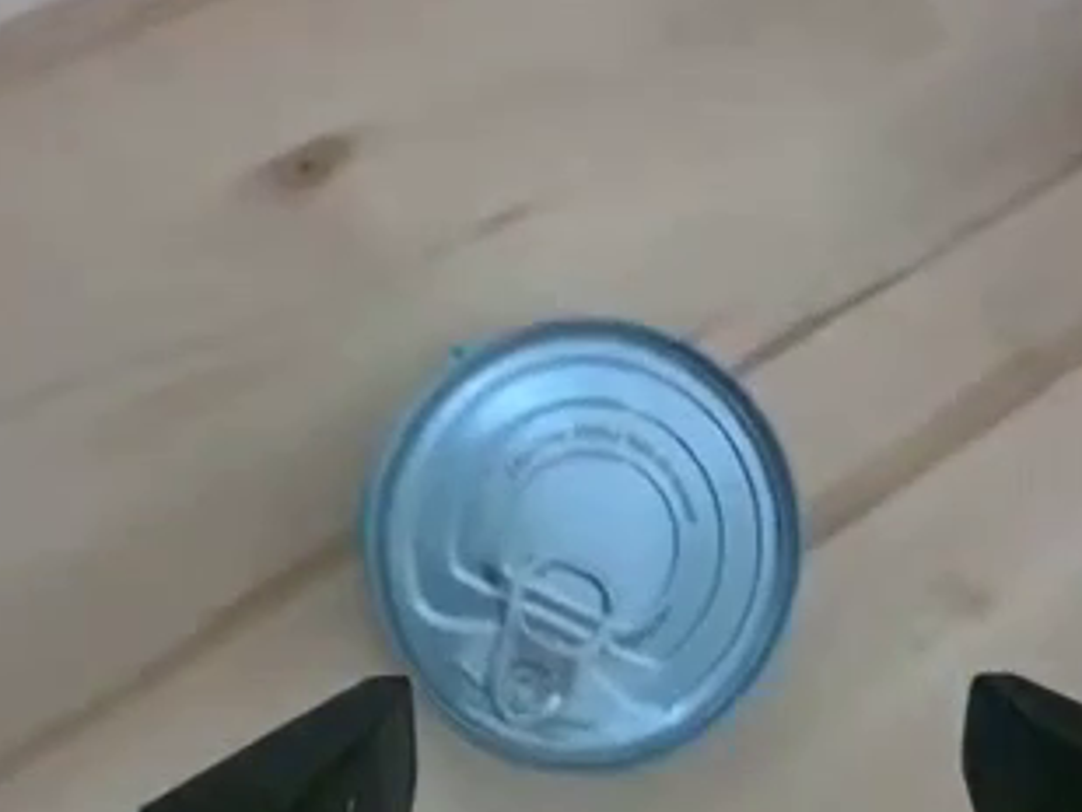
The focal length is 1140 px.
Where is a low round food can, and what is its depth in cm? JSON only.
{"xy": [586, 544], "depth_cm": 21.6}
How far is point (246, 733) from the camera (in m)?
0.23
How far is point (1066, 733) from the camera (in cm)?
9.0
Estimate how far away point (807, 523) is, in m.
0.27
